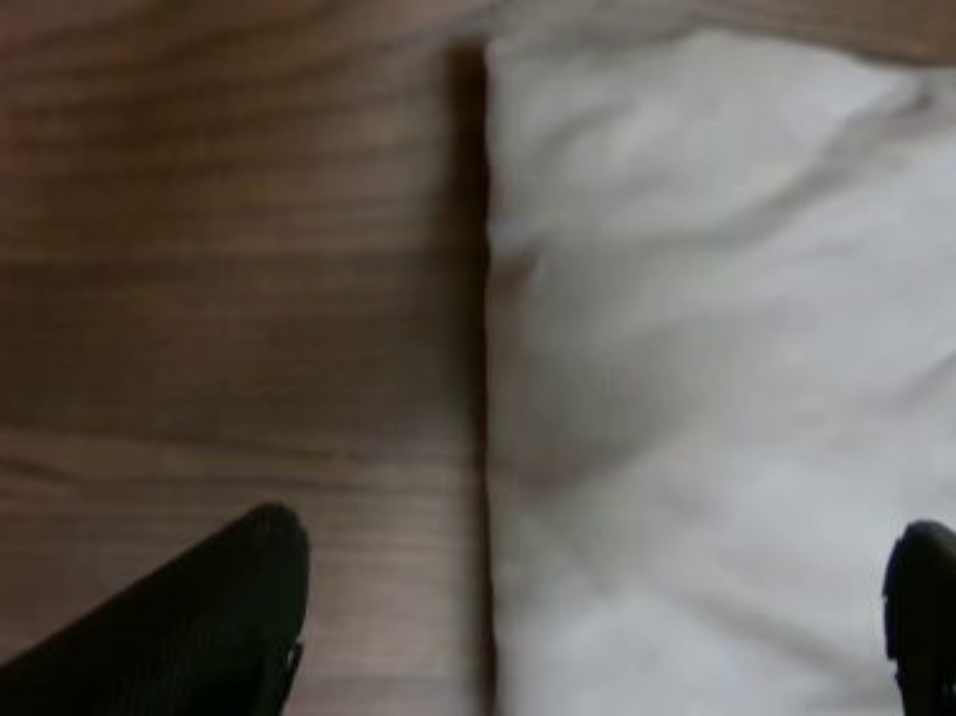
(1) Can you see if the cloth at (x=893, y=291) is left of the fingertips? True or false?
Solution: False.
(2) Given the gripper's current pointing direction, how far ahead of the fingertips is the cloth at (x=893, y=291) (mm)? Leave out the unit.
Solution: 141
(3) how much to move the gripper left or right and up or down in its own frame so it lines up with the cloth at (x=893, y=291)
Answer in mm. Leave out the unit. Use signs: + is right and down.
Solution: (84, 42)
